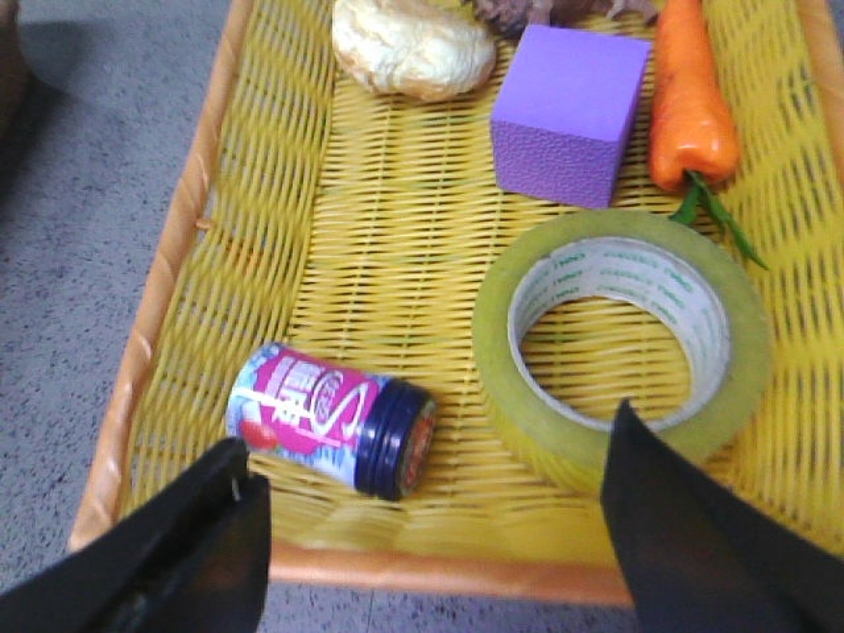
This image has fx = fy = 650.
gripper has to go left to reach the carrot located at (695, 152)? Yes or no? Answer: no
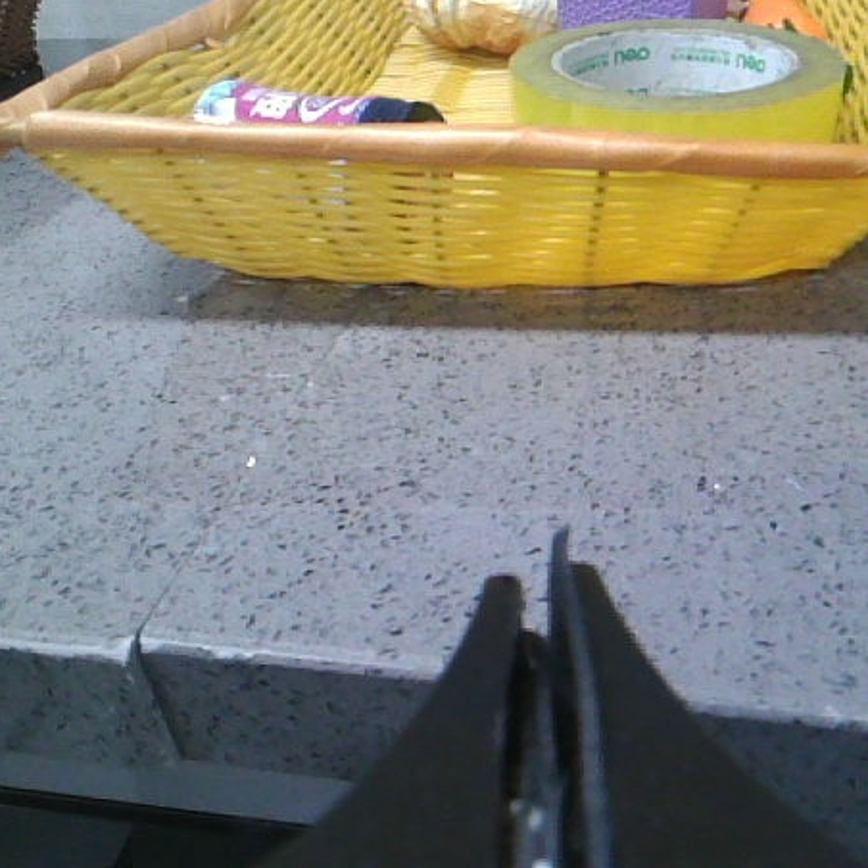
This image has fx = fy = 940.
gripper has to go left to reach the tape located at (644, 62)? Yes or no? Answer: no
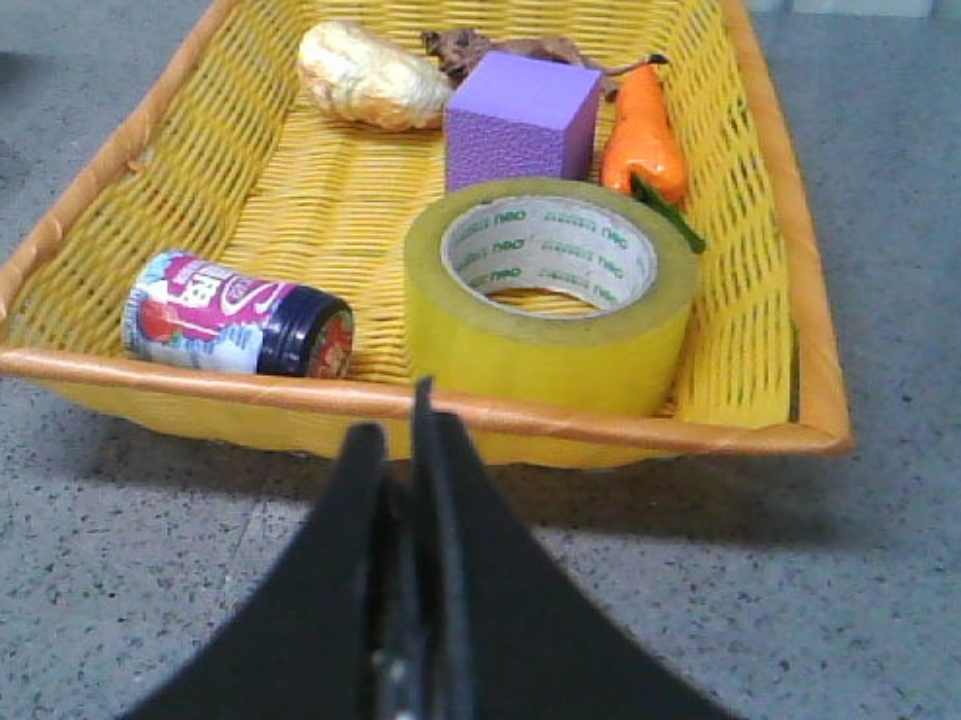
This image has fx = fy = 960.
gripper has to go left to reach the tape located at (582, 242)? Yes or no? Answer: no
